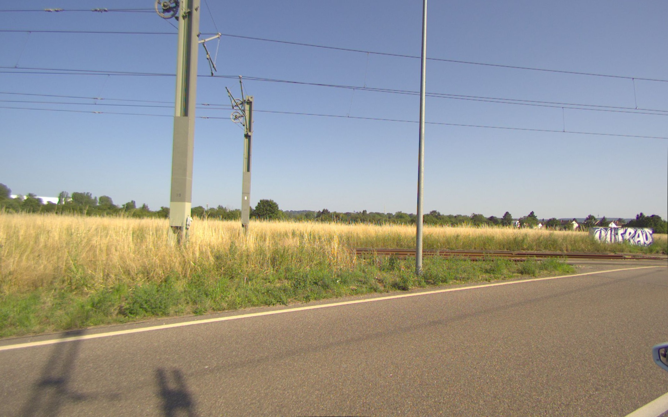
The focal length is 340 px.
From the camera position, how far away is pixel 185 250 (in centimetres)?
685

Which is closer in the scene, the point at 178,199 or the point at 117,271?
the point at 117,271

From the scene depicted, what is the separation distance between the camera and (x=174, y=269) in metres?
6.41

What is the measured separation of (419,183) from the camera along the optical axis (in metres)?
8.04

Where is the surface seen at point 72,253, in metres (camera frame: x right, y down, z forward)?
(-4.33, 0.67, 5.62)

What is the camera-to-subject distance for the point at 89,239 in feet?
23.7

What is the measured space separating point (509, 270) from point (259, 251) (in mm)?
6243

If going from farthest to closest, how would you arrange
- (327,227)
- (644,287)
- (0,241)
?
(327,227)
(644,287)
(0,241)

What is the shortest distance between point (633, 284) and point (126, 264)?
10.6 meters

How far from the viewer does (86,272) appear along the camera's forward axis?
5.77 metres

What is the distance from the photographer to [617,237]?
20.5 metres

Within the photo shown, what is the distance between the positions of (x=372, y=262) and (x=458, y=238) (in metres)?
10.4

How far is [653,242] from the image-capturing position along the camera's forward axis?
19603mm

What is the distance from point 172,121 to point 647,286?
443 inches

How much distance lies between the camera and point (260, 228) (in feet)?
55.7

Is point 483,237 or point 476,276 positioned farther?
point 483,237

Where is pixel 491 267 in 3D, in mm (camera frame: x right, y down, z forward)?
(4024, 1396, 8891)

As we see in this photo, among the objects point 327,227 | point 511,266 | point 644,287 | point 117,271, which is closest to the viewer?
point 117,271

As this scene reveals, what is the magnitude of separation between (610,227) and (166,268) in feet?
80.6

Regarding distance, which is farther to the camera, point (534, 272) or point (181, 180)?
point (534, 272)

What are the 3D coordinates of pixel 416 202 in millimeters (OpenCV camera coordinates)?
(1871, -199, 8017)

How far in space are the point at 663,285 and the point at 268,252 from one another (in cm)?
890

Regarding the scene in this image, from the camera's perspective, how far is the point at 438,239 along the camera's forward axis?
17.4 metres
